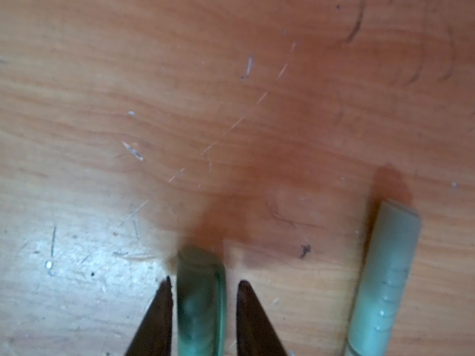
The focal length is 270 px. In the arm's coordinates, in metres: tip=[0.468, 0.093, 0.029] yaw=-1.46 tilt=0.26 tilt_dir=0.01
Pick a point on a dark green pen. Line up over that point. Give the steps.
Dark green pen: pixel (198, 327)
Where the gripper would land: (206, 298)
Offset right in the picture ≈ -0.003 m
Offset up in the picture ≈ -0.008 m
Picture right, in the arm's axes = (cos(yaw), sin(yaw)) = (cos(-1.46), sin(-1.46)) = (0.111, -0.994)
Picture up, in the arm's axes = (-sin(yaw), cos(yaw)) = (0.994, 0.111)
Move = offset right × picture right + offset up × picture up = -0.003 × (0.111, -0.994) + (-0.008) × (0.994, 0.111) = (-0.008, 0.002) m
New position = tip + move = (0.468, 0.093) + (-0.008, 0.002) = (0.460, 0.095) m
Length of the move = √((-0.008)² + 0.002²) = 0.008 m
Lined up to begin with (within 0.02 m)? 0.008 < 0.02, so yes
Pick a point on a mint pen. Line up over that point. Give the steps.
Mint pen: pixel (379, 293)
Where the gripper would land: (206, 298)
Offset right in the picture ≈ 0.062 m
Offset up in the picture ≈ 0.002 m
Picture right, in the arm's axes = (cos(yaw), sin(yaw)) = (cos(-1.46), sin(-1.46)) = (0.111, -0.994)
Picture up, in the arm's axes = (-sin(yaw), cos(yaw)) = (0.994, 0.111)
Move = offset right × picture right + offset up × picture up = 0.062 × (0.111, -0.994) + 0.002 × (0.994, 0.111) = (0.009, -0.061) m
New position = tip + move = (0.468, 0.093) + (0.009, -0.061) = (0.477, 0.032) m
Length of the move = √(0.009² + (-0.061)²) = 0.062 m
Lined up to begin with (within 0.02 m)? 0.062 ≥ 0.02, so no
